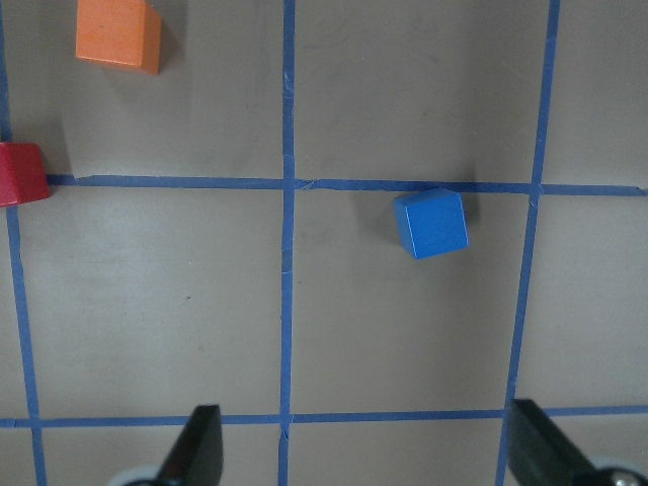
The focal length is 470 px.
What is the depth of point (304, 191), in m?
0.435
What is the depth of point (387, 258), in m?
0.455
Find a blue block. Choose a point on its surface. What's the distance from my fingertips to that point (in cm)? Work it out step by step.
Where the fingertips would meet: pixel (360, 412), depth ~ 16.0 cm
Blue block: pixel (430, 218), depth ~ 39.8 cm
Ahead = object depth - fingertip depth = 39.8 - 16.0 = 23.8 cm
Right of the fingertips ~ 7.7 cm
Down from the fingertips ~ -7.9 cm
Distance = sqrt(ahead**2 + right**2 + down**2) = sqrt(23.8**2 + 7.7**2 + (-7.9)**2) = 26.2 cm
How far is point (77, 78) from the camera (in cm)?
40.0
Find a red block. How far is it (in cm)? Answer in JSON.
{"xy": [23, 182], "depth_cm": 37.8}
